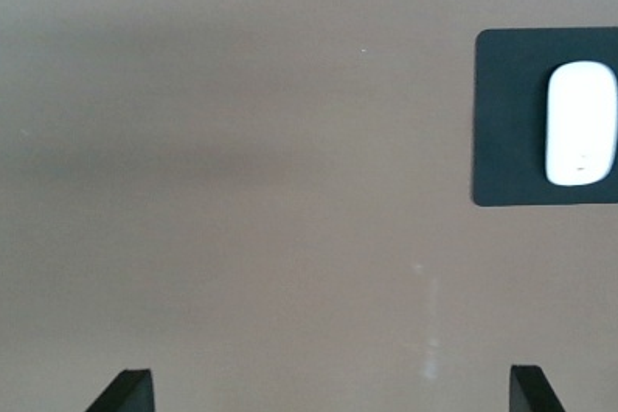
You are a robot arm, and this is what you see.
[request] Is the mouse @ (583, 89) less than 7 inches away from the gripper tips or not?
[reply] no
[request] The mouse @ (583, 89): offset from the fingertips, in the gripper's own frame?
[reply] 7.4 inches to the right, then 3.3 inches up, then 14.0 inches forward
